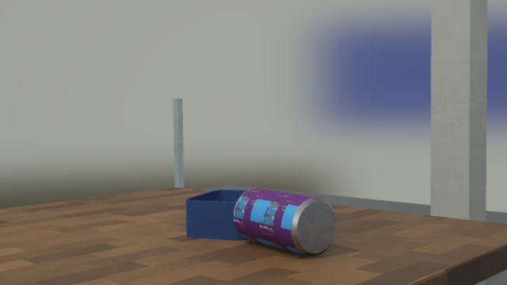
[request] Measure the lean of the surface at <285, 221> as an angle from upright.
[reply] 14°
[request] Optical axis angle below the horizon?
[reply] 3°
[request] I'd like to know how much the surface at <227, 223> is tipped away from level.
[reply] 90°
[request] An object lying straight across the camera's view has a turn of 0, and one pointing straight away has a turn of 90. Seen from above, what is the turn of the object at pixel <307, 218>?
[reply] 55°
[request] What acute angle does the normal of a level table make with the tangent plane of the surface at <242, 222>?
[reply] 7°
